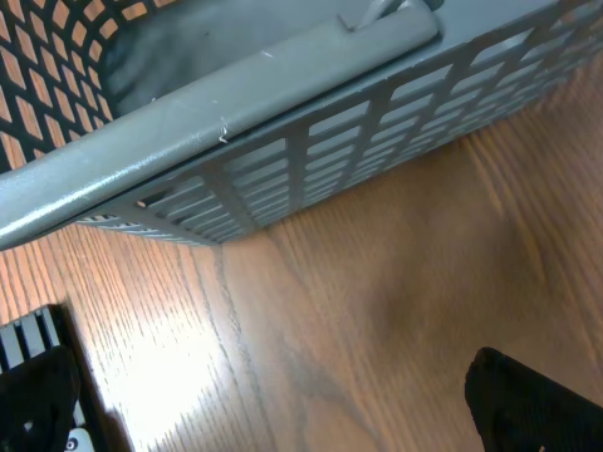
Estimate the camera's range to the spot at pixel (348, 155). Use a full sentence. The distance between the lens and the spot at pixel (348, 155) is 0.225m.
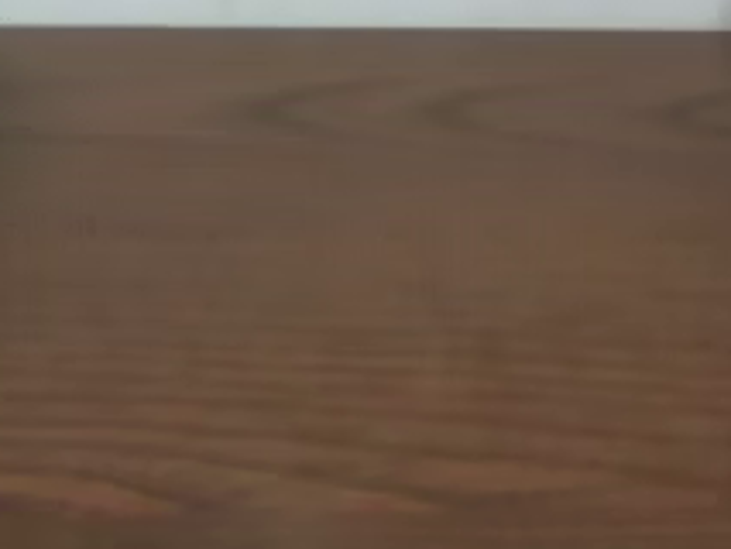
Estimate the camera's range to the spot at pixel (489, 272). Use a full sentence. The distance between the lens and the spot at pixel (489, 272) is 0.420m.
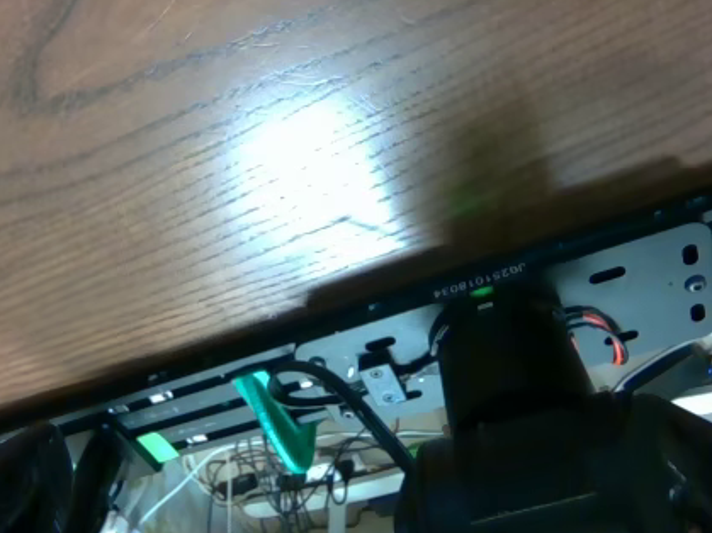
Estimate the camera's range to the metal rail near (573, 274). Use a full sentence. The distance between the lens and the metal rail near (573, 274) is 0.255m.
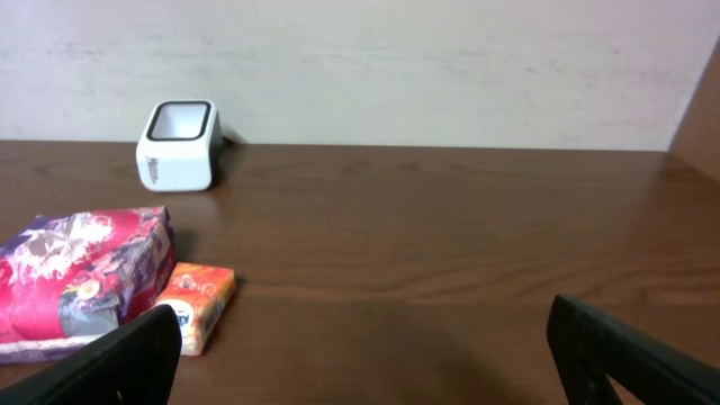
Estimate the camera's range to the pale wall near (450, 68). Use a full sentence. The distance between the lens and the pale wall near (450, 68) is 0.538m.
